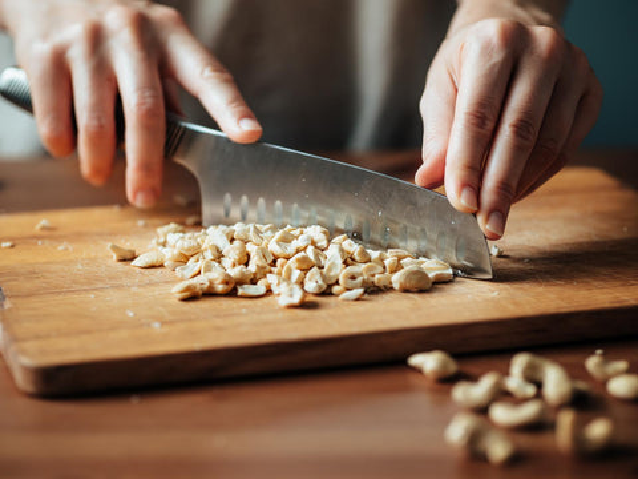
What is the real-world size of the pile of chopped nuts @ (282,262) at its longest?
a: 0.43 m b: 0.18 m c: 0.28 m d: 0.67 m
b
